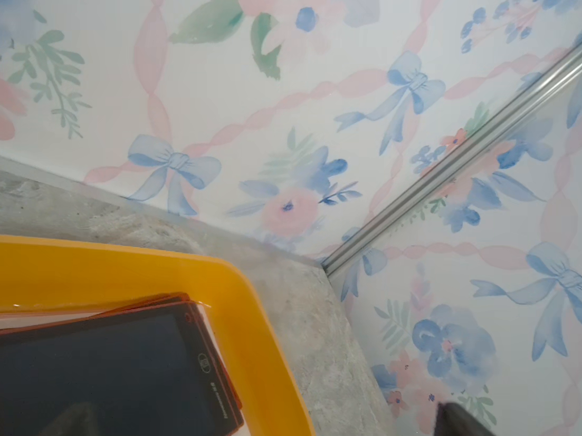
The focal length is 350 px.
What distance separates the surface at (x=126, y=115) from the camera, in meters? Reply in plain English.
From where the picture was taken, the surface at (x=126, y=115) is about 0.435m away.
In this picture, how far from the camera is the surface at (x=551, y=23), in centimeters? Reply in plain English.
The estimated depth of the surface at (x=551, y=23) from the camera is 64.1cm.
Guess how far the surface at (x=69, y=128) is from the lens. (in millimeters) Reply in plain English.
The surface at (x=69, y=128) sits 414mm from the camera.
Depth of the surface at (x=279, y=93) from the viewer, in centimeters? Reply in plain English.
Seen from the camera, the surface at (x=279, y=93) lies at a depth of 51.0cm.
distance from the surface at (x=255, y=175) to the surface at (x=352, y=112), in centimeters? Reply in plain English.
A straight line from the surface at (x=255, y=175) to the surface at (x=352, y=112) would be 19.0cm long.
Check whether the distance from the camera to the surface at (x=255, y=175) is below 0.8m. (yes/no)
yes
